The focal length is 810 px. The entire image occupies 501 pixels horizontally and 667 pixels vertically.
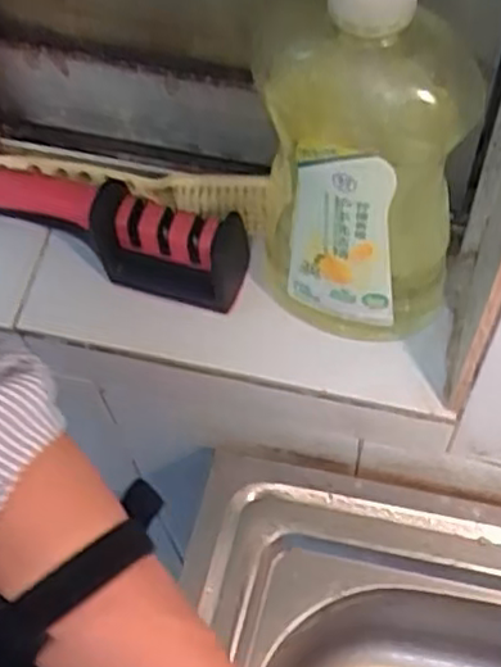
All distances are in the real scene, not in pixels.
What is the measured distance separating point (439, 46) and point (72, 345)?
0.977 ft

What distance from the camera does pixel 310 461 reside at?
613 mm

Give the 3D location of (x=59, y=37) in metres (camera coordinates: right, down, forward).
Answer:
(-0.118, -0.179, 0.574)

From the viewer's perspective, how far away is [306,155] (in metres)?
0.412

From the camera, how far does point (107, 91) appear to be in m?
0.584

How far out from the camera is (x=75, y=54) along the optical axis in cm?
56.8

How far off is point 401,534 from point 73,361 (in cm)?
26.7

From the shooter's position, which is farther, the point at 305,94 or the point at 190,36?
the point at 190,36

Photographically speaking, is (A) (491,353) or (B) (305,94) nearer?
(B) (305,94)

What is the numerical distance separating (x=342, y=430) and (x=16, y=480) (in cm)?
27.5

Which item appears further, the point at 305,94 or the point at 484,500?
the point at 484,500

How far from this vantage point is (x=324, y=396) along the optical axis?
52.9 cm

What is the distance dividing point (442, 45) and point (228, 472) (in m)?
0.354

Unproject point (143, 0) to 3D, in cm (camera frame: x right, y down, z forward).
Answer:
(-6.2, -19.3, 54.7)

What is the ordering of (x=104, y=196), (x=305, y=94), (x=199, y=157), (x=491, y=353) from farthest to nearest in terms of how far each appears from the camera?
(x=199, y=157)
(x=104, y=196)
(x=491, y=353)
(x=305, y=94)

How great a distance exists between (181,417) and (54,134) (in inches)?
8.58

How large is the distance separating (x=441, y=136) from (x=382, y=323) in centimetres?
15.1

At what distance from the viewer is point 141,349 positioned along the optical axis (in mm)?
553

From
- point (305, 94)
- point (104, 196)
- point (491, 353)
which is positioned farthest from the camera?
point (104, 196)

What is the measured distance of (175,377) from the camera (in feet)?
1.856

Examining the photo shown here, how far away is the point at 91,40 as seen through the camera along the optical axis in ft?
1.867

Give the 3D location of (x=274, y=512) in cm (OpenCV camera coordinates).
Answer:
(1.8, 13.8, 60.5)

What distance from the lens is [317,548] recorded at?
58.6 cm
